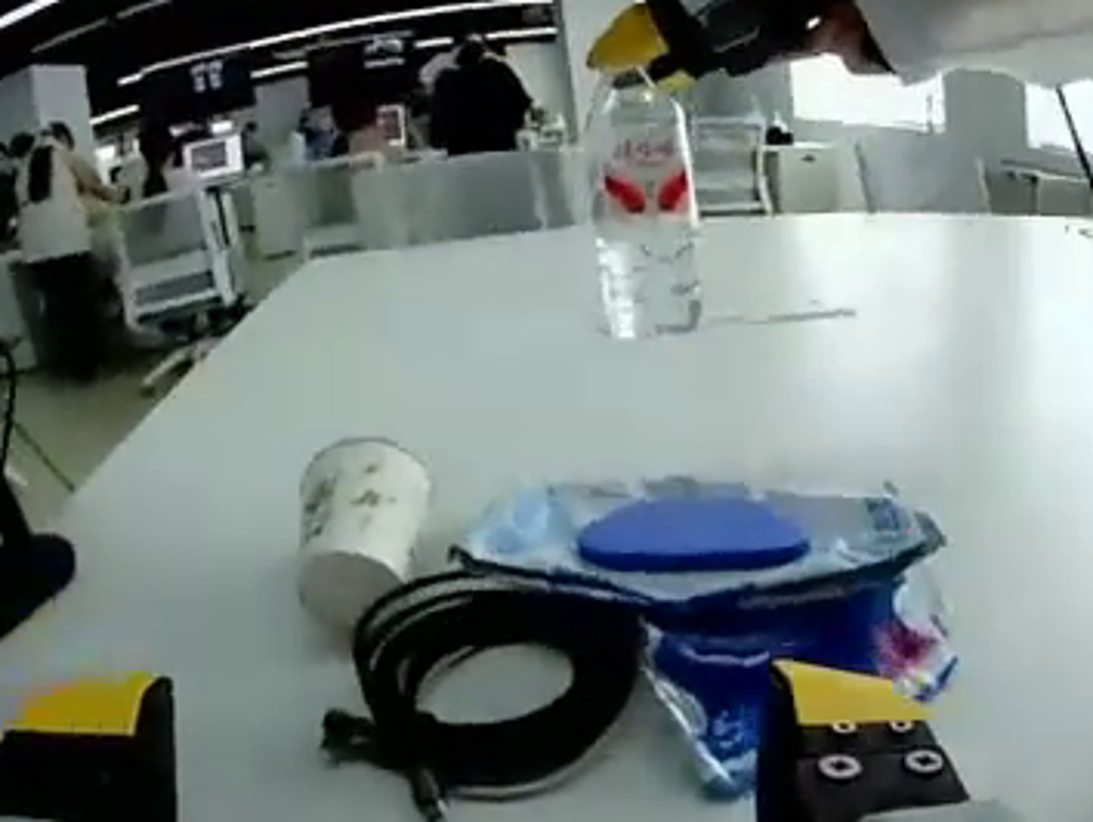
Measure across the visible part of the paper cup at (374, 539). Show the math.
True size ≈ 5.5 cm
Endpoints: (301, 536), (418, 542)
Size in the image = √((418 - 301)² + (542 - 536)²) = 117 px
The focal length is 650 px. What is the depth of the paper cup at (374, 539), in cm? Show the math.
Depth = focal length × true size / size in the image = 650 × 5.5 / 117 = 30.6 cm
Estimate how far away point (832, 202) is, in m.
3.10
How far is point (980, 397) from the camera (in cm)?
41.2
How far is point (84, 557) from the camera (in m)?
0.37
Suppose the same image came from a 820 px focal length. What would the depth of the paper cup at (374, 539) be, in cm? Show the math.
Depth = focal length × true size / size in the image = 820 × 5.5 / 117 = 38.5 cm
